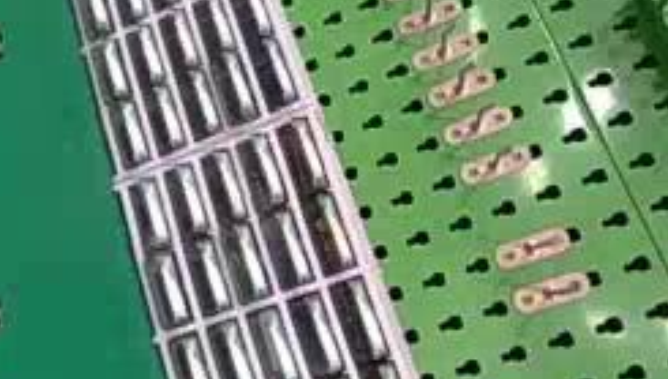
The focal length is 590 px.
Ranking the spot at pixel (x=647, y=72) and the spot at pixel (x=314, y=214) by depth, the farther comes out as the spot at pixel (x=647, y=72).
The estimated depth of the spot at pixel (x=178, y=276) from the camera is 22 in.
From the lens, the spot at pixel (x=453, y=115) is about 28 in away.
